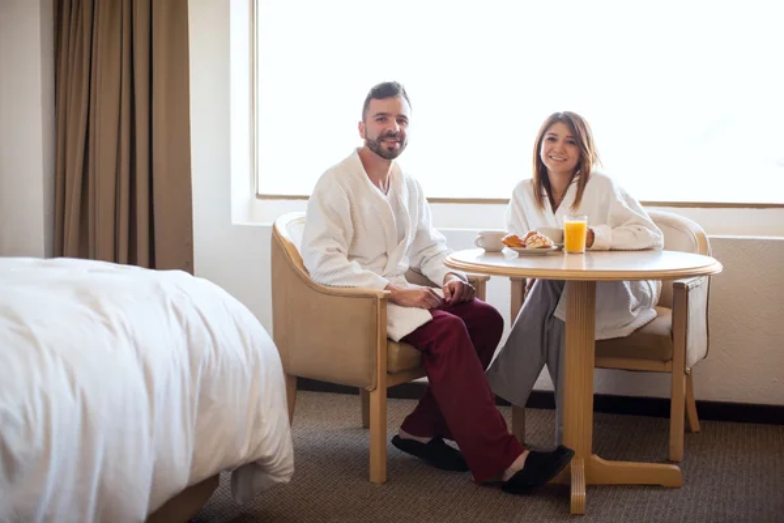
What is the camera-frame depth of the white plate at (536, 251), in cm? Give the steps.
Edges: (505, 248), (558, 247)
Physical size across the view ≈ 16.4 cm
Size in pixels = sqrt((558 - 505)^2 + (248 - 247)^2) = 53 px
Focal length ≈ 920 px
Depth = focal length * physical size / size in pixels = 920 * 16.4 / 53 = 284.7 cm
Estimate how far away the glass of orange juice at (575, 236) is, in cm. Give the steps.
Edges: (576, 215), (575, 253)
Physical size across the view ≈ 11.9 cm
Size in pixels = sqrt((576 - 575)^2 + (253 - 215)^2) = 38 px
Depth = focal length * physical size / size in pixels = 920 * 11.9 / 38 = 288.1 cm
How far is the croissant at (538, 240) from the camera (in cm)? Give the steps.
Edges: (524, 241), (554, 242)
Physical size across the view ≈ 9.2 cm
Size in pixels = sqrt((554 - 524)^2 + (242 - 241)^2) = 30 px
Depth = focal length * physical size / size in pixels = 920 * 9.2 / 30 = 282.1 cm
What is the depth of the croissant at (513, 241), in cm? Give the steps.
Edges: (501, 241), (524, 241)
Physical size across the view ≈ 7.2 cm
Size in pixels = 524 - 501 = 23 px
Depth = focal length * physical size / size in pixels = 920 * 7.2 / 23 = 288.0 cm
